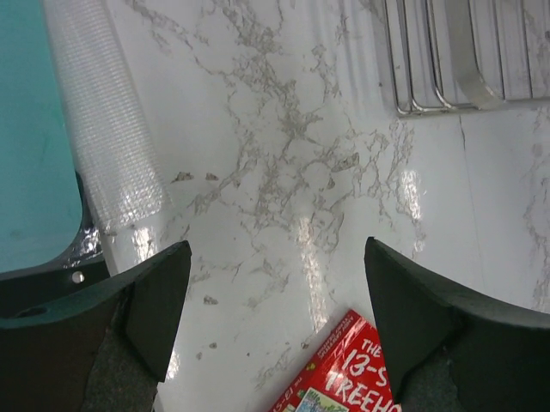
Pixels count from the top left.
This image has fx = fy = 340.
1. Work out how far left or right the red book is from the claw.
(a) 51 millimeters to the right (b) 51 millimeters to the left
a
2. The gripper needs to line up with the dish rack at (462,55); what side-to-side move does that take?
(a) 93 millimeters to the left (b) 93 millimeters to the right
b
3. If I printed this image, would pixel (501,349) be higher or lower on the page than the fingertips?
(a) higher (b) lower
b
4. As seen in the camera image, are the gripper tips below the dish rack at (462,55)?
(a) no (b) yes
b
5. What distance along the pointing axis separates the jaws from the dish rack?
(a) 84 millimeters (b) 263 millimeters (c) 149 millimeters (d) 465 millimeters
a
